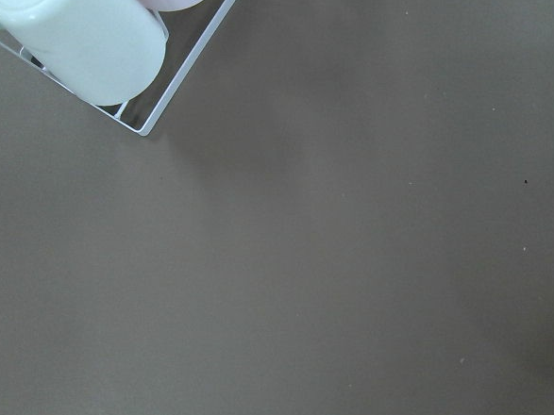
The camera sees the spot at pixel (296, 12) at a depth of 37.5 centimetres.
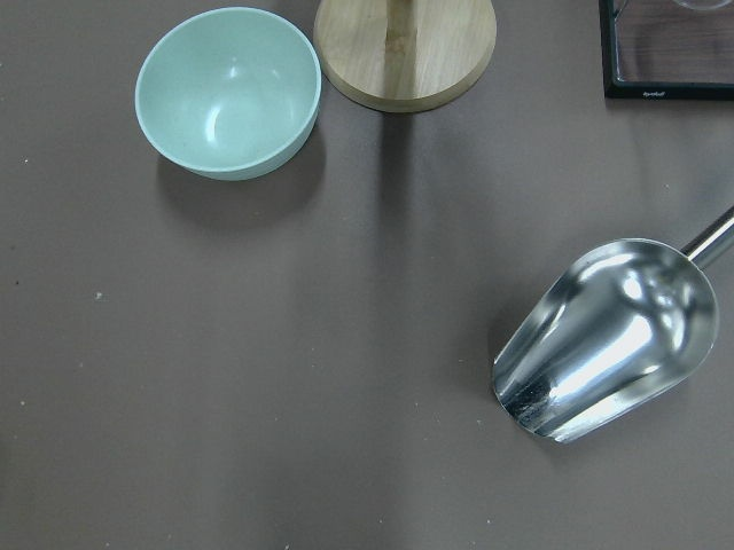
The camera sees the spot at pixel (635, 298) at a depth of 35.4 centimetres.
